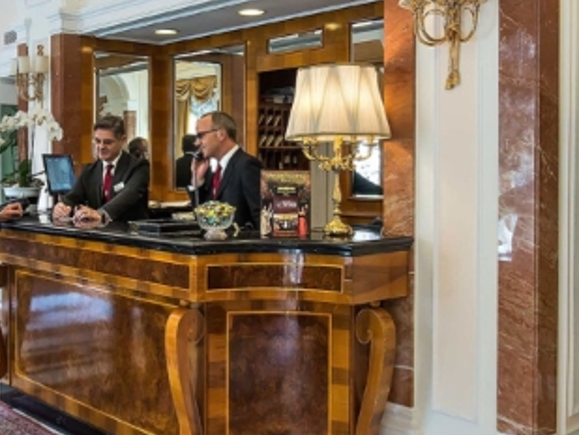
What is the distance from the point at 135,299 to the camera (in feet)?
11.7

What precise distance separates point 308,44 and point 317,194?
3.52 feet

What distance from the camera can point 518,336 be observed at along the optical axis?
3.12m

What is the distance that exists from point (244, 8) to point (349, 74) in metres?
1.89

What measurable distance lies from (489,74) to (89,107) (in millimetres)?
3785

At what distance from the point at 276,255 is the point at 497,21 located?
1263mm

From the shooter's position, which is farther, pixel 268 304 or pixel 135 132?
pixel 135 132

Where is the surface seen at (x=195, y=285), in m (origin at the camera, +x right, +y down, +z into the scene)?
(-0.38, 0.27, 3.14)

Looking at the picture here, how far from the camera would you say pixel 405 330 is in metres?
3.47

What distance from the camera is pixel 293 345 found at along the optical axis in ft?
11.1

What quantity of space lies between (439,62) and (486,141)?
401 mm

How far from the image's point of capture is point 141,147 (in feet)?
18.9

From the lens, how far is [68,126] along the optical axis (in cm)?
597

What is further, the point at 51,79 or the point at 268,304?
the point at 51,79

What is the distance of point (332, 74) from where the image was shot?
339 cm

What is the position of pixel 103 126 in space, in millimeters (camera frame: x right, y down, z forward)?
(-1088, -533, 4490)

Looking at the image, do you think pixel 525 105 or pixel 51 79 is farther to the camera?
pixel 51 79

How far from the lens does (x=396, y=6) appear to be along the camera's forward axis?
137 inches

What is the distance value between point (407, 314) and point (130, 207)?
5.82 ft

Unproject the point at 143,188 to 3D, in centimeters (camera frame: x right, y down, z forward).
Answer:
(-85, -17, 447)

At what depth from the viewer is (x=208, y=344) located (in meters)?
3.30
